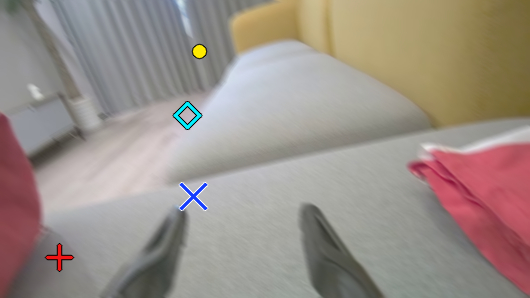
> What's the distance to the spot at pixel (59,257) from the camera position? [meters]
Looks like 0.281 m.
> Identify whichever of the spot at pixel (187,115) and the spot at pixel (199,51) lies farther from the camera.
Probably the spot at pixel (199,51).
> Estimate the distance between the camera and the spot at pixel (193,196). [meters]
I'd say 0.348 m.
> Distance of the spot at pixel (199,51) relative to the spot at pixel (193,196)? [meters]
My estimate is 3.472 m.
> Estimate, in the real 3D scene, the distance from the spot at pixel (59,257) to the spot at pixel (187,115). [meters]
It's about 2.368 m.
